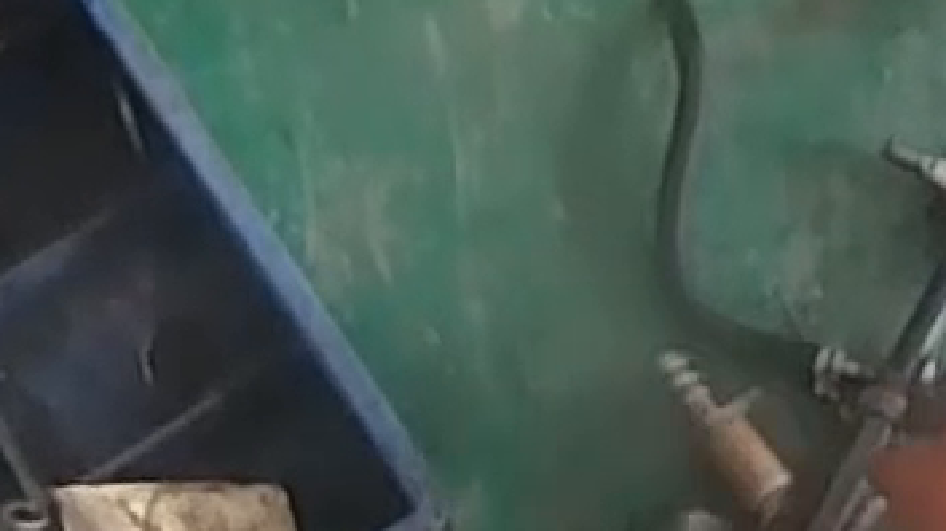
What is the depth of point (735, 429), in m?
0.798
